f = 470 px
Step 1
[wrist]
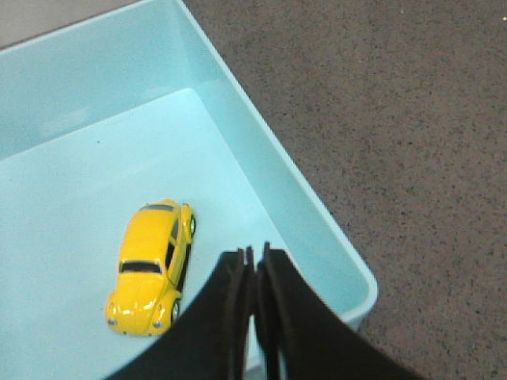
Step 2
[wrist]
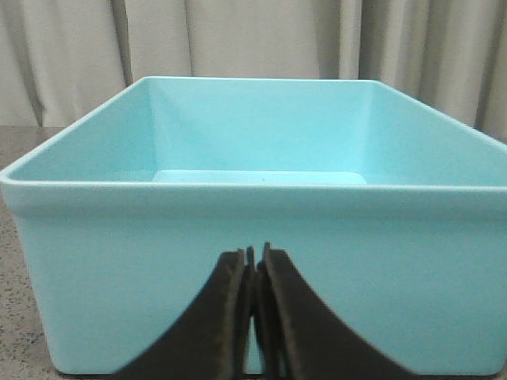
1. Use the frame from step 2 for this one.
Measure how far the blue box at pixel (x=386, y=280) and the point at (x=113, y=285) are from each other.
117 millimeters
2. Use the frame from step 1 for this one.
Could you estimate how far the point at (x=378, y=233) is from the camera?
354 millimeters
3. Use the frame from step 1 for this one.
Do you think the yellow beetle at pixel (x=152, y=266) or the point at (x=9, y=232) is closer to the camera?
The yellow beetle at pixel (x=152, y=266)
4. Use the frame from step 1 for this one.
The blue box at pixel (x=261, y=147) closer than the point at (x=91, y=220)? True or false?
True
